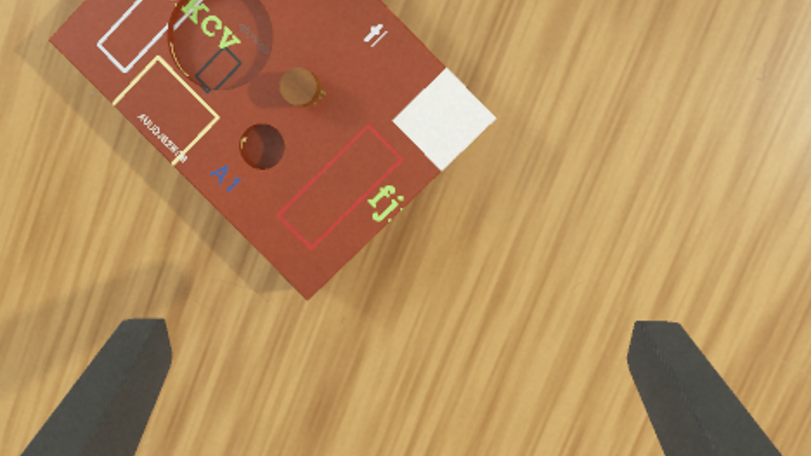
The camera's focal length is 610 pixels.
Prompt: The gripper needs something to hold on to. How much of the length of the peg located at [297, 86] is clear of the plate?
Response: 0.4 inches

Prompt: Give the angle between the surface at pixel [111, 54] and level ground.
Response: 0 degrees

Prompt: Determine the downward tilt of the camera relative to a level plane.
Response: 80 degrees

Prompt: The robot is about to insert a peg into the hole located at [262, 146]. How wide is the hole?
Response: 0.5 inches

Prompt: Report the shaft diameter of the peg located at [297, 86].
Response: 0.4 inches

